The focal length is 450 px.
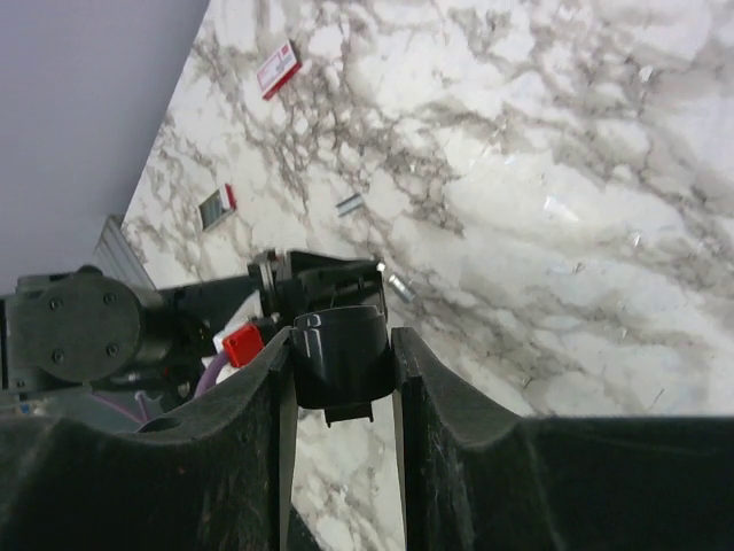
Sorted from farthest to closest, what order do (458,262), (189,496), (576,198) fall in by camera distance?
(458,262) → (576,198) → (189,496)

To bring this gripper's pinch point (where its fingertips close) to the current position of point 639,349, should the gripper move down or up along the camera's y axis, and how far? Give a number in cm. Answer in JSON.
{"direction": "down", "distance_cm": 3.5}

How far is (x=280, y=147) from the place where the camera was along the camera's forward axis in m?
0.564

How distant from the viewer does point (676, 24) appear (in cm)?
32.4

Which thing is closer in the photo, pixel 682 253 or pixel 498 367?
pixel 682 253

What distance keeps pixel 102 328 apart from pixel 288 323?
0.106 metres

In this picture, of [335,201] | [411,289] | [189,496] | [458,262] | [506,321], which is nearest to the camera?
[189,496]

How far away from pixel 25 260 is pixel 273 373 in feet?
2.946

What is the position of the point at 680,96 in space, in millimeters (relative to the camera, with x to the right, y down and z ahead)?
(224, -130, 321)

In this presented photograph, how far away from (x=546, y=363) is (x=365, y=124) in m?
0.302

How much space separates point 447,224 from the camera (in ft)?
1.402

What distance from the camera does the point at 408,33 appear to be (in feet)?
1.500

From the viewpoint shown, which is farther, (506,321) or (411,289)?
(411,289)

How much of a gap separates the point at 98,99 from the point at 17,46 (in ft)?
0.369

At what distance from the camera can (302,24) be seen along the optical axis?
547 mm

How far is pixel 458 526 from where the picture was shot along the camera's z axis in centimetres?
6.5

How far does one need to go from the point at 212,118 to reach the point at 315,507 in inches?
21.15

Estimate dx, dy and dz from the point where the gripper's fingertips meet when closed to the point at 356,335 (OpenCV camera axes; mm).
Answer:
(3, -2, -23)

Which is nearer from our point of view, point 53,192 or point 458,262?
point 458,262

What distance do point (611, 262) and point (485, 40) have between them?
0.228 m

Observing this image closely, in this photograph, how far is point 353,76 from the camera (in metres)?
0.498

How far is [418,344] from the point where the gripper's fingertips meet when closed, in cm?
3.4

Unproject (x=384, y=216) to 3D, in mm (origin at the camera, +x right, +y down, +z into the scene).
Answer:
(16, -63, 470)

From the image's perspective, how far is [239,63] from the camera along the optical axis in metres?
0.617

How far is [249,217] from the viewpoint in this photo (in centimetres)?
59.6

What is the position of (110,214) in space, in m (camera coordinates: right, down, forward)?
(-0.478, -0.117, 0.828)

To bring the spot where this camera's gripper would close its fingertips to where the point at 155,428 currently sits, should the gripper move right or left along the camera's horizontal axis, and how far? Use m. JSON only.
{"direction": "left", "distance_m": 0.026}
